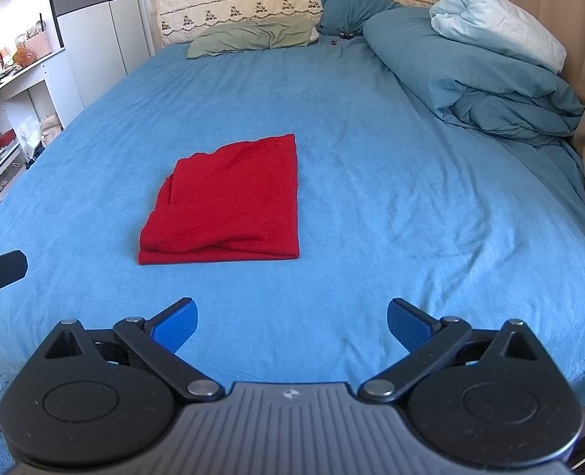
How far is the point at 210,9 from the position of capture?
51.47 inches

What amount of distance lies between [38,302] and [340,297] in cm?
51.2

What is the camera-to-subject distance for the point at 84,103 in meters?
1.082

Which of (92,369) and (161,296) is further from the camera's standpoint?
(161,296)

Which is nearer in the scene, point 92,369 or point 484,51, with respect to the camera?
point 92,369

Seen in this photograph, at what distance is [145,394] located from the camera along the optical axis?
0.052m

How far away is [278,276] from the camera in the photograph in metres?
0.397

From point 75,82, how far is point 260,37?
938 millimetres

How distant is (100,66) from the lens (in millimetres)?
1170

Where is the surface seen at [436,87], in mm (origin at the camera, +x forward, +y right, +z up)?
(607, 356, 370)

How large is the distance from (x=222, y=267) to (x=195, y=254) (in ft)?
0.153

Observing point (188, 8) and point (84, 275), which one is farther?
point (188, 8)

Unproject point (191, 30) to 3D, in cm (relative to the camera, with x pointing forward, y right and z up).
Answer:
(137.8, -59.4, 122.6)

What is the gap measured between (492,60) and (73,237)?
1052 mm

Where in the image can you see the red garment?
(228,201)

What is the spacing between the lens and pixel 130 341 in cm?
7.4

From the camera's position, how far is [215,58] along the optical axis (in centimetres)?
123.0

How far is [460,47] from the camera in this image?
575 millimetres
